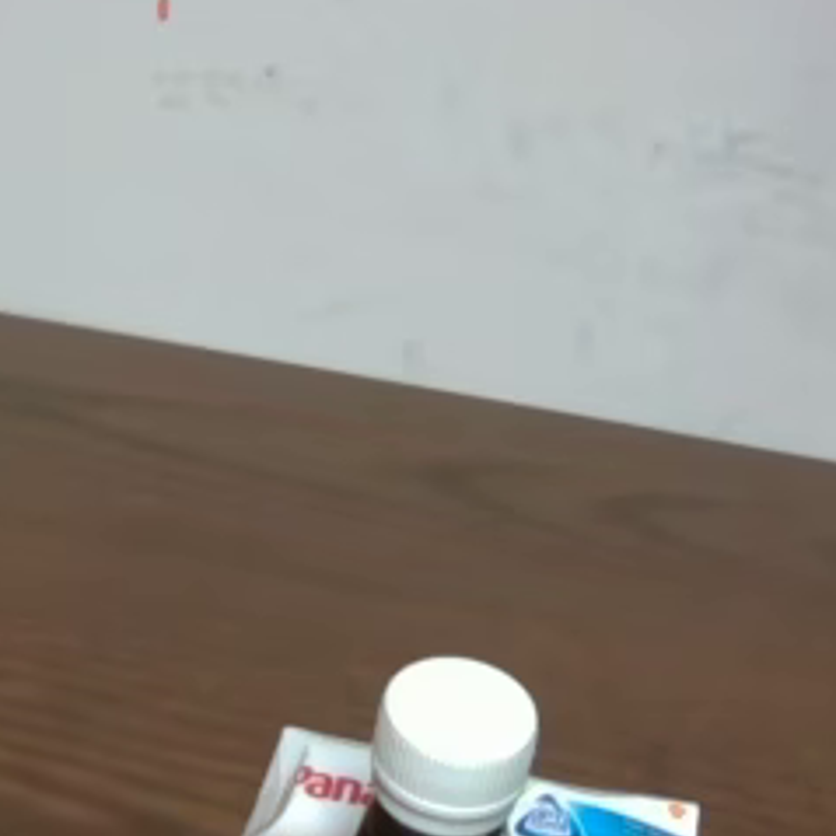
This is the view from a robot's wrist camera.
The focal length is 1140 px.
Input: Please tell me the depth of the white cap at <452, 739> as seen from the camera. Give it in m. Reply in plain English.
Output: The white cap at <452, 739> has a depth from the camera of 0.205 metres.
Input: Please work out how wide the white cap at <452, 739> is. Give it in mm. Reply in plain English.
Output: The width across the white cap at <452, 739> works out to 29 millimetres.
